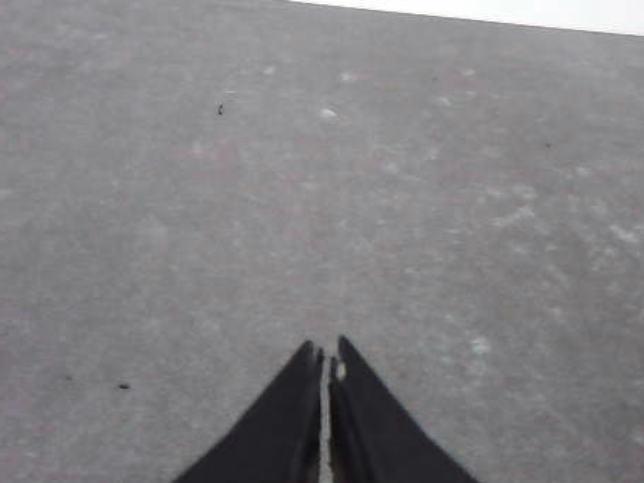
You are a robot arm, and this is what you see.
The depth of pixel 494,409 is 0.27 m.
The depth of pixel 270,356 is 0.28 m.
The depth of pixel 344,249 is 0.34 m.
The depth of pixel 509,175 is 0.43 m.
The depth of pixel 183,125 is 0.44 m.
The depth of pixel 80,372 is 0.26 m.
